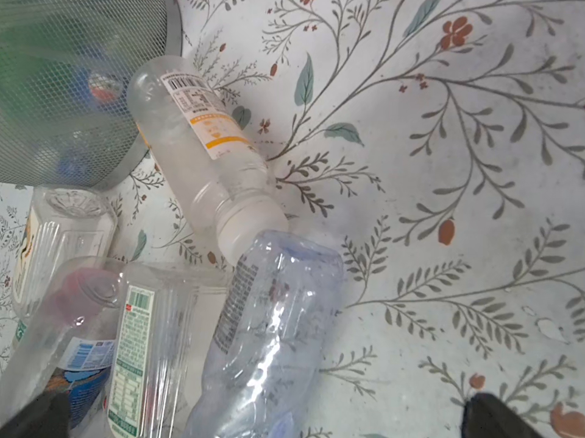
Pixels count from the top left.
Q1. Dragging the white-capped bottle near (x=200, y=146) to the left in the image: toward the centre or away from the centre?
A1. away from the centre

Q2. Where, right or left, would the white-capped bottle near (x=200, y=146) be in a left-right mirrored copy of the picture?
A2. right

